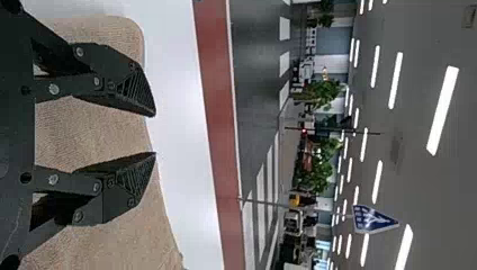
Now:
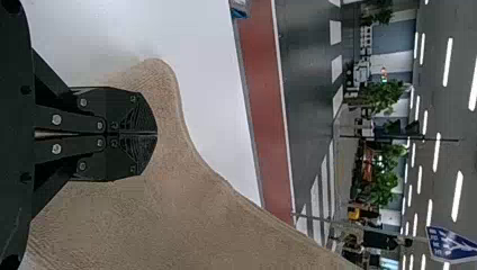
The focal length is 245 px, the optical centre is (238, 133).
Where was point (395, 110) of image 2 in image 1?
[333, 106]
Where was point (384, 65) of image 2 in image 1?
[325, 65]
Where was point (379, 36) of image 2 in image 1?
[322, 38]
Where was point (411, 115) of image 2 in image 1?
[345, 111]
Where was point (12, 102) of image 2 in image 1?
on the gripper
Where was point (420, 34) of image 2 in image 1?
[355, 40]
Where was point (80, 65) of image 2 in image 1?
out of view
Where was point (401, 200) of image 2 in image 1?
[334, 189]
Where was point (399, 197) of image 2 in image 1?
[333, 186]
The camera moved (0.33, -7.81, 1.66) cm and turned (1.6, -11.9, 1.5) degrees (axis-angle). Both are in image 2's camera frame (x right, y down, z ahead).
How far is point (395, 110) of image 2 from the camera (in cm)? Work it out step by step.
Same point in image 1: (333, 106)
Lens distortion: small
Corrected for the turn = (333, 106) rotated by (-1.6, 11.9, -1.5) degrees = (396, 107)
Parallax in y = 107 − 110 = -3 px, too small to triangulate
Depth by eye ≈ 764.4 cm
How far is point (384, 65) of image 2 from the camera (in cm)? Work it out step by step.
Same point in image 1: (325, 65)
Lens distortion: small
Corrected for the turn = (325, 65) rotated by (-1.6, 11.9, -1.5) degrees = (385, 63)
Parallax in y = 63 − 65 = -2 px, too small to triangulate
Depth by eye ≈ 758.5 cm
